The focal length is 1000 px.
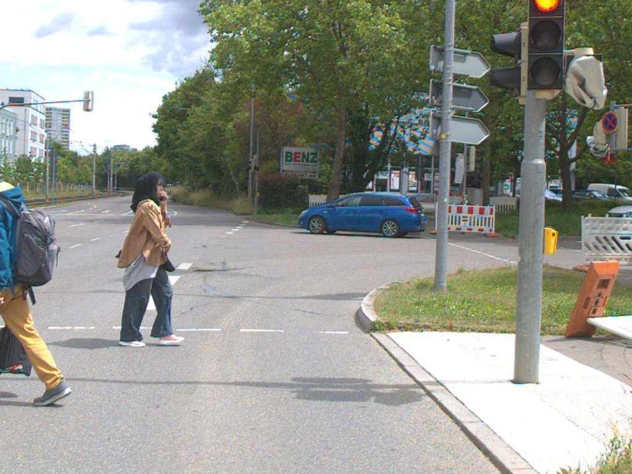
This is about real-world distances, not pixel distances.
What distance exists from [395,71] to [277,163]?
14.0m

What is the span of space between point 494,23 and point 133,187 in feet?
129

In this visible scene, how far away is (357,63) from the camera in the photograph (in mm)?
41699

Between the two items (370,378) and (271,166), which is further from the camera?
(271,166)

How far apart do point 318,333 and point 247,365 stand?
2.22m

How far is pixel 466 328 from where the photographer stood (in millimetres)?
11106

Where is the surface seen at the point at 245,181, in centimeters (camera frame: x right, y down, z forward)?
(-438, -331, 6177)

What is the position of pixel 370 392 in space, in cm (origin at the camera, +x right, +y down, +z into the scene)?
(42, 115, 779)

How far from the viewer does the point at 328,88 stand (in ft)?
176

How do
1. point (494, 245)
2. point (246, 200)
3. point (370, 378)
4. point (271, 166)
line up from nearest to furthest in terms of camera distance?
point (370, 378) < point (494, 245) < point (271, 166) < point (246, 200)

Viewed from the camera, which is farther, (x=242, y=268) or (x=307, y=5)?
(x=307, y=5)

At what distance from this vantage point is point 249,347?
9.90 meters

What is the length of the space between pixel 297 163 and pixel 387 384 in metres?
47.4

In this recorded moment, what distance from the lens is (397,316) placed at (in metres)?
11.2

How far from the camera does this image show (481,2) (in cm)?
4067

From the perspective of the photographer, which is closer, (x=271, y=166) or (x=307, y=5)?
(x=307, y=5)

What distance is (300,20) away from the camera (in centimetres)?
4625

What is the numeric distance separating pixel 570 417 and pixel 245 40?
116 feet

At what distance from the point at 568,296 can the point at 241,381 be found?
24.1ft

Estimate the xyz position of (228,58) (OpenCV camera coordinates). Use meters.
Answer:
(-4.40, -8.52, 49.45)

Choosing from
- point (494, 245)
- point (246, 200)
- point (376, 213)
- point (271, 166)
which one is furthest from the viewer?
point (246, 200)

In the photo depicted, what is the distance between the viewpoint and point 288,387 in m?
7.99

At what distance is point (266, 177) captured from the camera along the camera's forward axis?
5381cm
